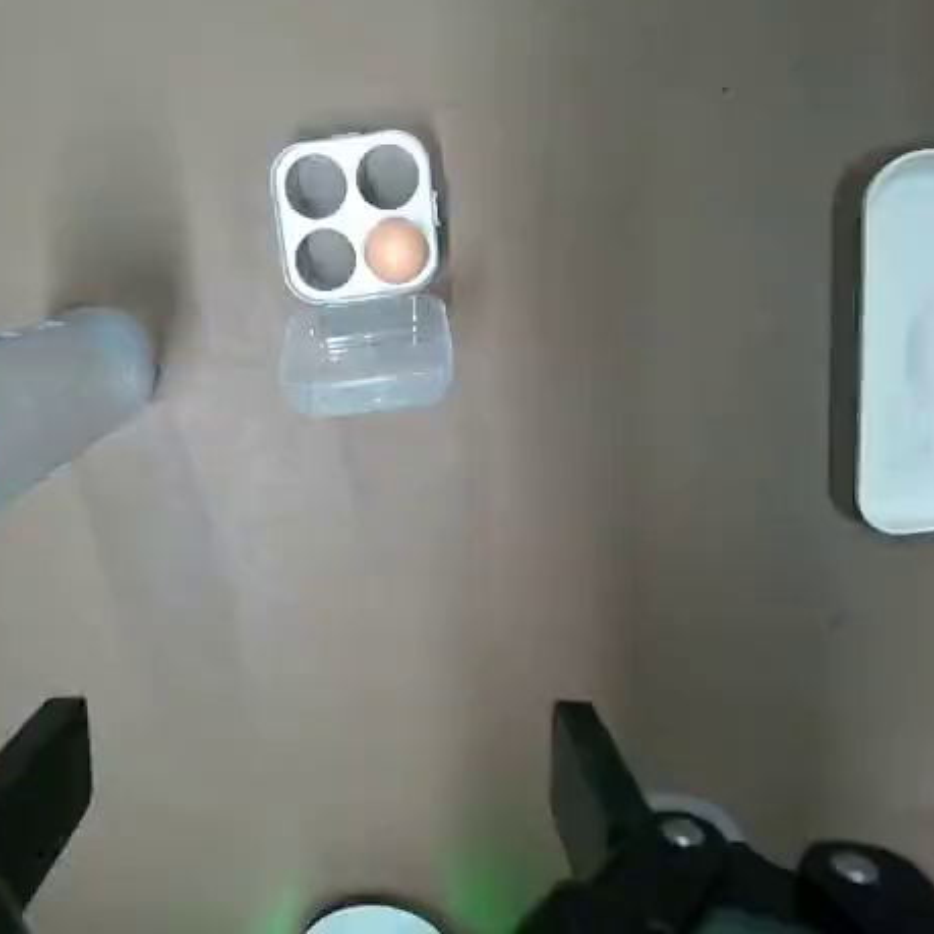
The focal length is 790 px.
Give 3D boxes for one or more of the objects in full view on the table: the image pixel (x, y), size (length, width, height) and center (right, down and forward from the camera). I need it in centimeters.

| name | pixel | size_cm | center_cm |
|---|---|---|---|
| egg carton | [328, 194] | [10.3, 10.2, 3.6] | [-7.2, -16.4, 51.6] |

